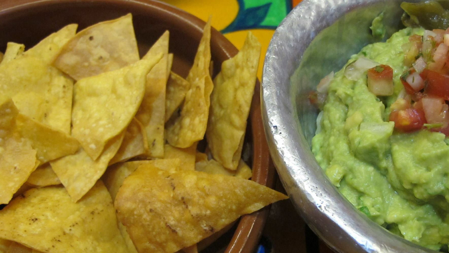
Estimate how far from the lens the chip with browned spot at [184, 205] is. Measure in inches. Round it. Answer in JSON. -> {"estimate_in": 10}
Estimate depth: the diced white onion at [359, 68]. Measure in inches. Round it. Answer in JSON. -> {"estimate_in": 10}
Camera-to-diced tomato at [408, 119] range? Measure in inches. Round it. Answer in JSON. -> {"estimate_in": 9}
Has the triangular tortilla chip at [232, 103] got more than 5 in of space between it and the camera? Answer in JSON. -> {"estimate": true}
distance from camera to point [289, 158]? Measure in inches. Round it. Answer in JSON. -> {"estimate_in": 9}
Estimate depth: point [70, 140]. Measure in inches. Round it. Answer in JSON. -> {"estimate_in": 11}
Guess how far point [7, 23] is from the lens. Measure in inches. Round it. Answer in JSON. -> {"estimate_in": 12}
